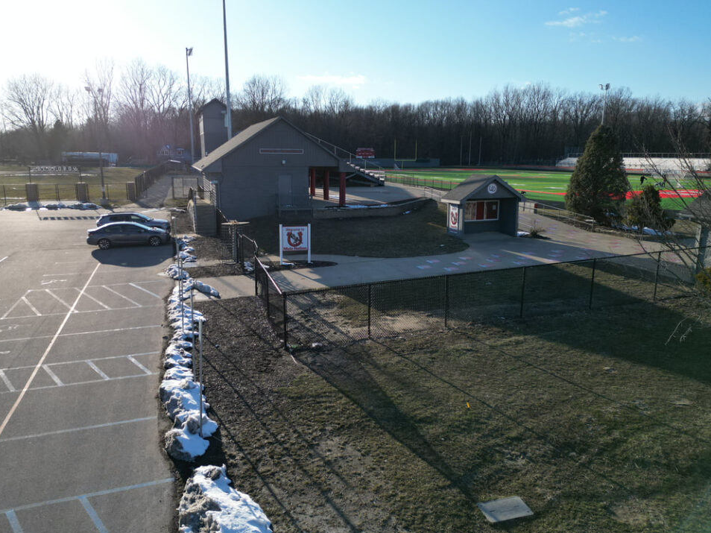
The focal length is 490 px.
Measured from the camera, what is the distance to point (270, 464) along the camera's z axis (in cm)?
811

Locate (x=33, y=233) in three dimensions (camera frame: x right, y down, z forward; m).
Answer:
(-19.61, -2.01, 29.85)

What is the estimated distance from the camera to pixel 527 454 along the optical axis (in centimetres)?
833

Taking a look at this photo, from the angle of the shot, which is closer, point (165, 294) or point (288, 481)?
point (288, 481)

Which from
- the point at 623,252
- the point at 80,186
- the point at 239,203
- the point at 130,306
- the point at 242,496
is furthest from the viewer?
the point at 80,186

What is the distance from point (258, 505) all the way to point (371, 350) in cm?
605

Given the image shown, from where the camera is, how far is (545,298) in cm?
1721

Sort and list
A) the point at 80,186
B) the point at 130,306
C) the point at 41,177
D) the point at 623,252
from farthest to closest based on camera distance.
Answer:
the point at 41,177 → the point at 80,186 → the point at 623,252 → the point at 130,306

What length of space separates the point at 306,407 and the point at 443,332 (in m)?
5.50

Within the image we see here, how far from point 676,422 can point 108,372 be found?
12.2 metres

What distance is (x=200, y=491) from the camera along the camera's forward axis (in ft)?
23.4

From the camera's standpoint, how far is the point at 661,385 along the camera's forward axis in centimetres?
1085

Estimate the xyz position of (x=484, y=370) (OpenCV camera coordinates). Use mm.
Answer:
(3031, 2444, 11572)

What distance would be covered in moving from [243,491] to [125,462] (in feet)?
7.61

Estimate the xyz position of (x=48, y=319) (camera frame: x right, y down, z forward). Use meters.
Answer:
(-9.59, 1.65, 15.28)

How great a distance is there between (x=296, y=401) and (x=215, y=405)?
1665 millimetres

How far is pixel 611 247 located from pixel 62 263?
27261mm

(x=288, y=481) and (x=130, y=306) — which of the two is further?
(x=130, y=306)

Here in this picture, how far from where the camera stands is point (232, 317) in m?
15.4

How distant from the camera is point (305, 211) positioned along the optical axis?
3245 centimetres

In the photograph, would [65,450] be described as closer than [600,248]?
Yes

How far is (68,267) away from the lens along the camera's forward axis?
22.1 meters

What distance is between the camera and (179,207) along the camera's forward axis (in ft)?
138
